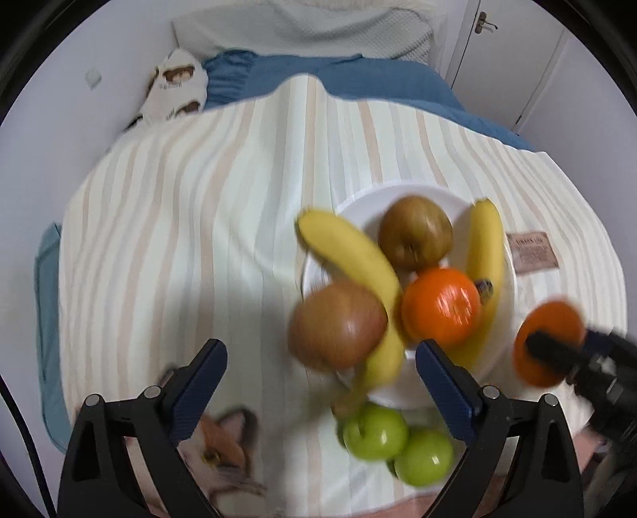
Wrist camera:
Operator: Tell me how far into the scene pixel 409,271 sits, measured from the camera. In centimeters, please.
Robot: 19.7
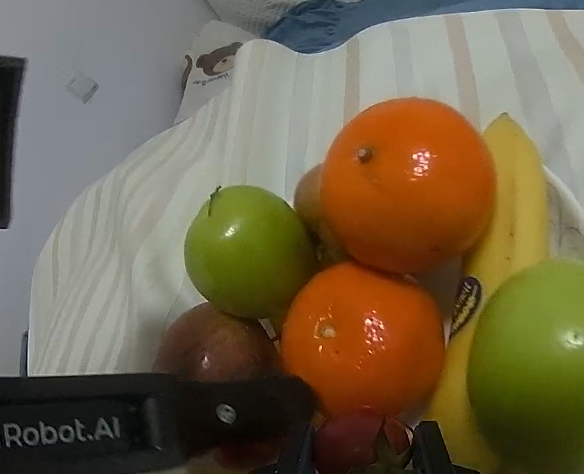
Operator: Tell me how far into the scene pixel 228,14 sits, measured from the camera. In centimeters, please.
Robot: 153.5
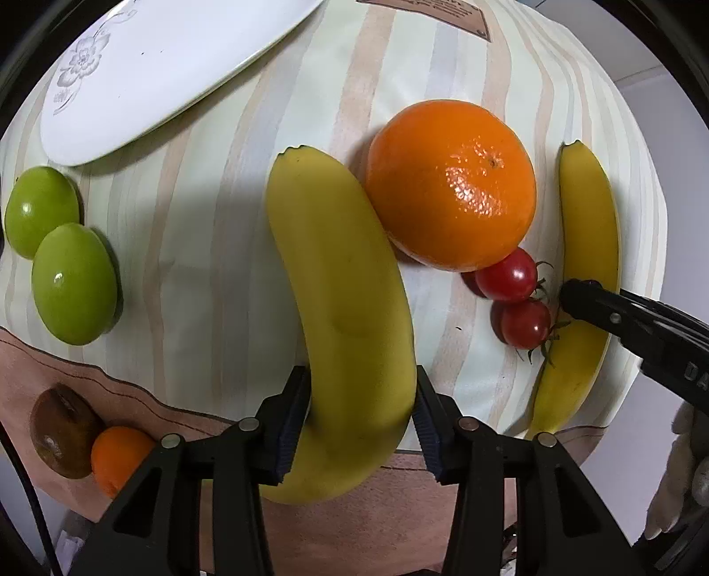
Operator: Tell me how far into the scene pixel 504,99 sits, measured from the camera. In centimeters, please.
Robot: 10.7
